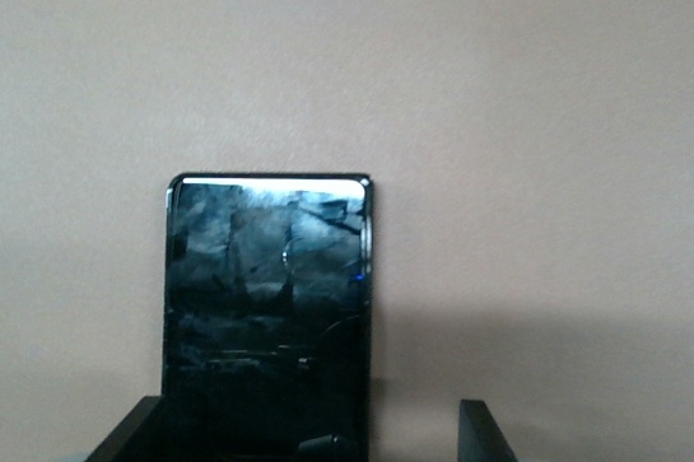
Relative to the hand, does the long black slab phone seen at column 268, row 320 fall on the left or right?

Left

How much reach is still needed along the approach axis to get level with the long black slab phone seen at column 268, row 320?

0.009 m

